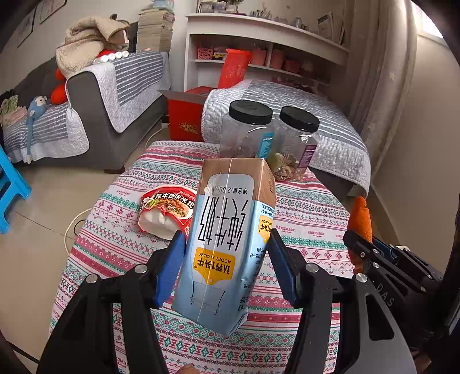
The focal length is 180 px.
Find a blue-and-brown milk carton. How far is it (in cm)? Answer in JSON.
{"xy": [226, 230], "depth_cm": 10.3}
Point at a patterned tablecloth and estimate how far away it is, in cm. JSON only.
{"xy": [310, 218], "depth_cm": 35.6}
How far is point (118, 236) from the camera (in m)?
0.276
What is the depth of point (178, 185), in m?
0.327
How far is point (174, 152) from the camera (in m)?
0.452
